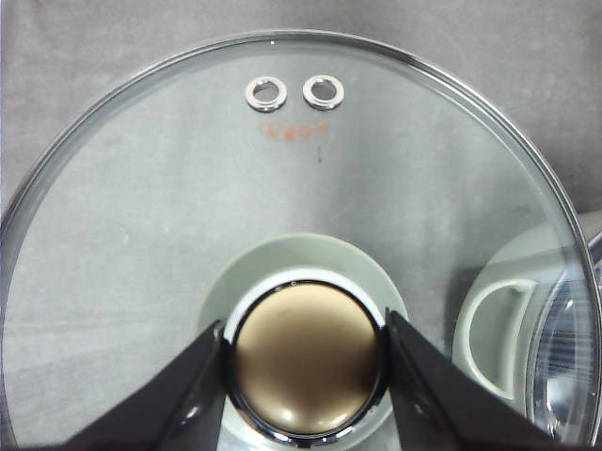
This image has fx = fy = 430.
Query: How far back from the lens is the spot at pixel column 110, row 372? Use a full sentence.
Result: The spot at pixel column 110, row 372 sits 374mm from the camera.
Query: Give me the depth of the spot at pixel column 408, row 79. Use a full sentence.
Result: The camera is separated from the spot at pixel column 408, row 79 by 173mm.
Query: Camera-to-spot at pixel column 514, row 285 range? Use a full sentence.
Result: The picture puts the spot at pixel column 514, row 285 at a depth of 269mm.
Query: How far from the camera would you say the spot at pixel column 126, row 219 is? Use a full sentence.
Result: From the viewpoint of this photo, the spot at pixel column 126, row 219 is 400mm away.
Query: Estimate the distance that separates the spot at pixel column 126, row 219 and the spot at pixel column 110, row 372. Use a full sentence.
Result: The actual distance between the spot at pixel column 126, row 219 and the spot at pixel column 110, row 372 is close to 136mm.
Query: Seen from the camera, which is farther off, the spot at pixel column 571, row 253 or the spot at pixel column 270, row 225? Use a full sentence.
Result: Of the spot at pixel column 571, row 253 and the spot at pixel column 270, row 225, the camera is farther from the spot at pixel column 270, row 225.
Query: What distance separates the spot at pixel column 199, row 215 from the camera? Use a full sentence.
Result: The camera is separated from the spot at pixel column 199, row 215 by 408mm.
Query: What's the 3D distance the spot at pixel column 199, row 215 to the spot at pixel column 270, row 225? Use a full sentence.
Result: The vector from the spot at pixel column 199, row 215 to the spot at pixel column 270, row 225 has a length of 68mm.
